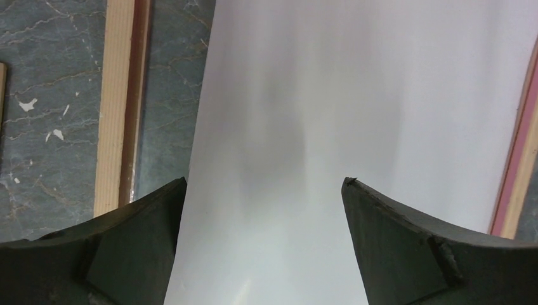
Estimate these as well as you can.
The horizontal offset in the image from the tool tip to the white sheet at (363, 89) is 7.6 centimeters to the right.
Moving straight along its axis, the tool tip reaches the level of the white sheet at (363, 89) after 9.2 centimeters.
